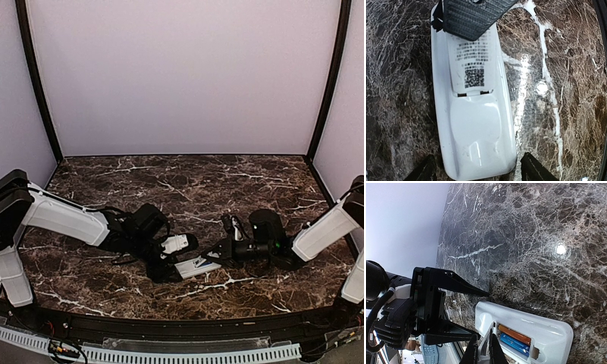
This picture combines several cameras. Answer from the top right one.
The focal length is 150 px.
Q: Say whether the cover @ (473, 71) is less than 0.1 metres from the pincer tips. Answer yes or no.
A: yes
